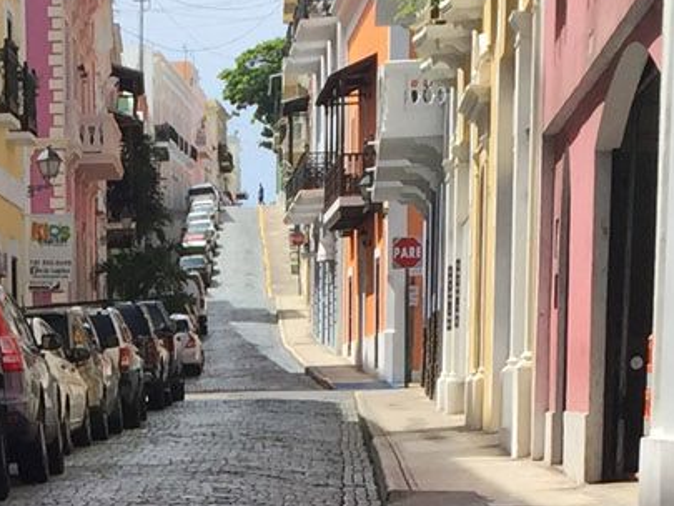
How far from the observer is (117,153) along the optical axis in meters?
61.3

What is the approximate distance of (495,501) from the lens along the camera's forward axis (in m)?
13.9

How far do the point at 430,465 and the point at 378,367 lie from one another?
30.5m

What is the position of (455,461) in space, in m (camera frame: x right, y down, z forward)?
(0.92, 1.65, 18.22)

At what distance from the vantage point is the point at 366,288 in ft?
182

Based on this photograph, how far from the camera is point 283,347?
69.4m

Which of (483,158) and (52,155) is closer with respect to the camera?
(483,158)

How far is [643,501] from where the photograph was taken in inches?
420

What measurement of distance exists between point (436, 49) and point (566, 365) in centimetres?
1139

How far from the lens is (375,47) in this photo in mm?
51273

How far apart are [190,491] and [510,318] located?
7.33 metres

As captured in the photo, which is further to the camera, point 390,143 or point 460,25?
point 390,143

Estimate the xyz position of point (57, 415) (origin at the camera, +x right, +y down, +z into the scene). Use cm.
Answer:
(-223, 131, 1796)

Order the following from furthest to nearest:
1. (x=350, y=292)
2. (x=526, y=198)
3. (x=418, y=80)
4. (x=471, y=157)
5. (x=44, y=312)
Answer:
(x=350, y=292), (x=418, y=80), (x=471, y=157), (x=44, y=312), (x=526, y=198)

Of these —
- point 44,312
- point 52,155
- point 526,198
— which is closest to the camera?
point 526,198

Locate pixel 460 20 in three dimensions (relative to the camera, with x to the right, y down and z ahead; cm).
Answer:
(135, -259, 2549)

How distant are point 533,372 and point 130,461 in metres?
3.45

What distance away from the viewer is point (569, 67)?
52.0 feet

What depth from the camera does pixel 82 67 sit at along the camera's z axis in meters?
54.6

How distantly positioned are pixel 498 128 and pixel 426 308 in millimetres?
17484

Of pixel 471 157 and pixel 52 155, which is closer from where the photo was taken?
pixel 471 157

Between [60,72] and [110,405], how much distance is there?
2626cm

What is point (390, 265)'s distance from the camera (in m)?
44.0
